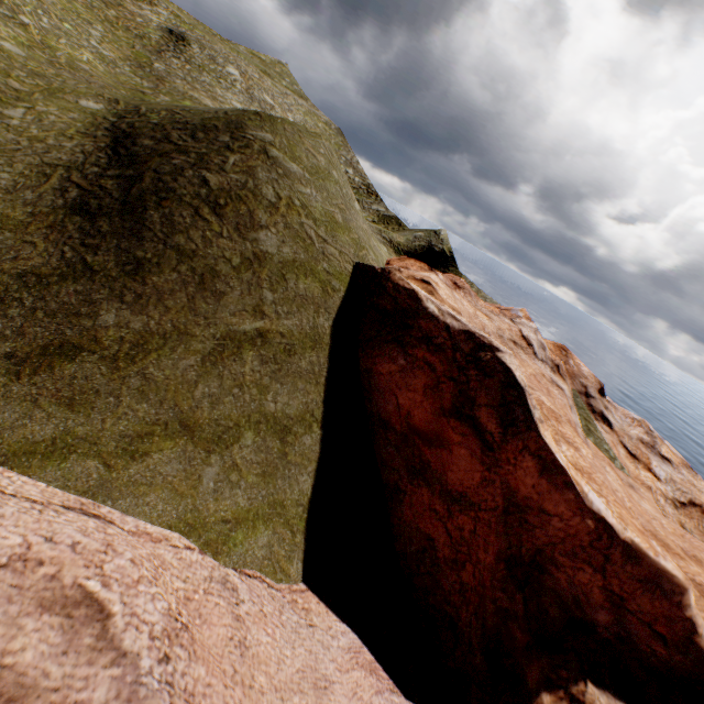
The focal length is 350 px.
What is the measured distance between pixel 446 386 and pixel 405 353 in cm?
259

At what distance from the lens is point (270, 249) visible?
16844 mm

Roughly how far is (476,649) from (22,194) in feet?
83.9

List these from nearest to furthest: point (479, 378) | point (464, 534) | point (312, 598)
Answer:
1. point (312, 598)
2. point (464, 534)
3. point (479, 378)

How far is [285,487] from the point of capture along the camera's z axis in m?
14.1

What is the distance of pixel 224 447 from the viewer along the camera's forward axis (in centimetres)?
1327

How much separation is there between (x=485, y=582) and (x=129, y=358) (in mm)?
16103

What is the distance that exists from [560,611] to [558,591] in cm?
72

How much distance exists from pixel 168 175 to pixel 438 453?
59.0 feet

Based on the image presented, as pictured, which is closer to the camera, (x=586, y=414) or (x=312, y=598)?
(x=312, y=598)

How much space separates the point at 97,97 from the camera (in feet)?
68.8

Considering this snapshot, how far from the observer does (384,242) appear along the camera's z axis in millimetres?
35594

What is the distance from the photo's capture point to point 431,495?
16172 mm

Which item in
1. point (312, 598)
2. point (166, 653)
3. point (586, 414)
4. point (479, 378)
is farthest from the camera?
point (586, 414)

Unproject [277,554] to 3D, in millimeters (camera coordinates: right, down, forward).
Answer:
(-2719, 7432, 12891)

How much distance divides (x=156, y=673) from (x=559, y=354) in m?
31.5

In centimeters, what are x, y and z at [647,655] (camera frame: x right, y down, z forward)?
(1284, 1318, 1530)

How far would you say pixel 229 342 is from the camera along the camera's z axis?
14695 mm

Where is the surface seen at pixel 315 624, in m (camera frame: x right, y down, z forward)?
(-1.26, 9.33, 12.06)

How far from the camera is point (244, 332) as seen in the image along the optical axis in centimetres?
1515

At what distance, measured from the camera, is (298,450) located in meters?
15.1

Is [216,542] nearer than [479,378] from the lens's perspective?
Yes

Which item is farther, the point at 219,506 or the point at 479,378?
the point at 479,378
